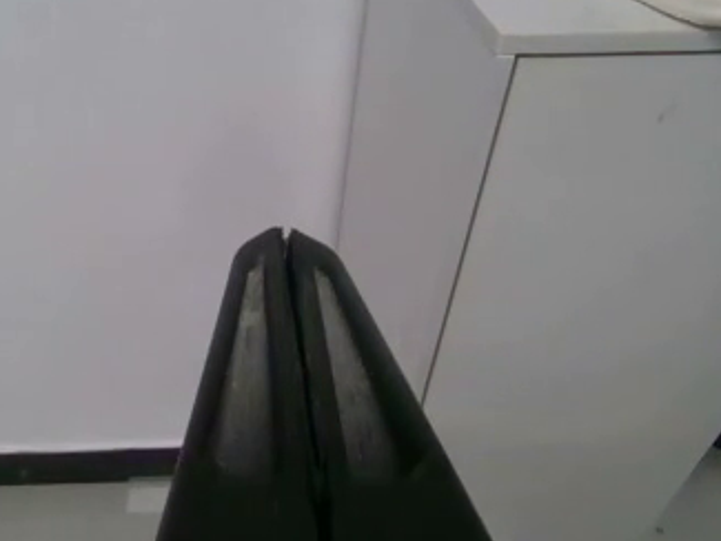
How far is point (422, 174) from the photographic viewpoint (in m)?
0.552

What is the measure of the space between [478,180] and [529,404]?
247mm

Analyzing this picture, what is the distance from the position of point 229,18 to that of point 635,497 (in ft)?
2.013

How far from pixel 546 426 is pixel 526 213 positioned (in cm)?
24.8

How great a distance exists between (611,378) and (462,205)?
9.13 inches

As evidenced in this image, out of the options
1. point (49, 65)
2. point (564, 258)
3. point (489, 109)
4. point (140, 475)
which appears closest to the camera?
point (489, 109)

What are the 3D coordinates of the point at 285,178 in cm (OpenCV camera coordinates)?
(-8.6, -10.3, 81.6)

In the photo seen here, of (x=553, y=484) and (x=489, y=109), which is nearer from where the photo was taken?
(x=489, y=109)

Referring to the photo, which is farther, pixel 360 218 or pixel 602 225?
pixel 360 218

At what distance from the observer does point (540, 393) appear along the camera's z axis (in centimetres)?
61.5

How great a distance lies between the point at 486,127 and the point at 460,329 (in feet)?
0.532

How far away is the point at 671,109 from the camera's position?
1.469ft

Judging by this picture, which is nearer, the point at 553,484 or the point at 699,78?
the point at 699,78

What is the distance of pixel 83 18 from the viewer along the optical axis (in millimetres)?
657

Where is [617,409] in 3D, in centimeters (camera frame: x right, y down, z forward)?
(21.0, 11.6, 65.2)

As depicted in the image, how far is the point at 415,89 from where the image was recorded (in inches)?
21.79

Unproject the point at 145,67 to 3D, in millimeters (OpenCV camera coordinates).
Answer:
(-213, -202, 701)

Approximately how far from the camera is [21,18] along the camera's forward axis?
643 mm

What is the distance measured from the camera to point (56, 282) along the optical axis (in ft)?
2.797

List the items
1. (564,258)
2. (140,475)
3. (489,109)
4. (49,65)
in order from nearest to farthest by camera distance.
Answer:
(489,109)
(564,258)
(49,65)
(140,475)

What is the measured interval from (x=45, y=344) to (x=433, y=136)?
2.108 ft

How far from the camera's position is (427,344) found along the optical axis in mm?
560

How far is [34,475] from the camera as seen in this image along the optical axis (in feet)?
3.530
